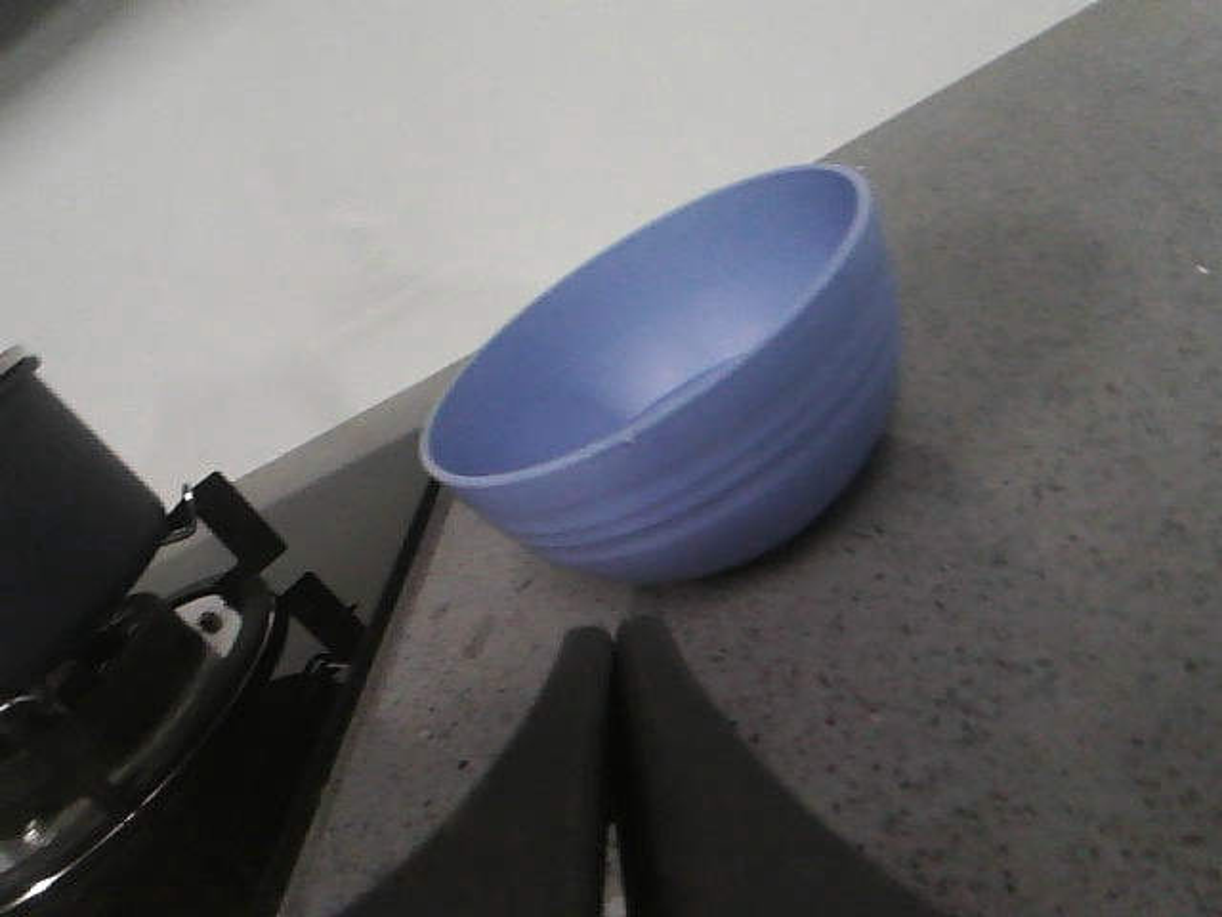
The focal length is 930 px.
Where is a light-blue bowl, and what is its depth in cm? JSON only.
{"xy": [678, 409], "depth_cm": 20.5}
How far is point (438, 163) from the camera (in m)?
0.553
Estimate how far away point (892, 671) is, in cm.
21.4
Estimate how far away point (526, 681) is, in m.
0.289
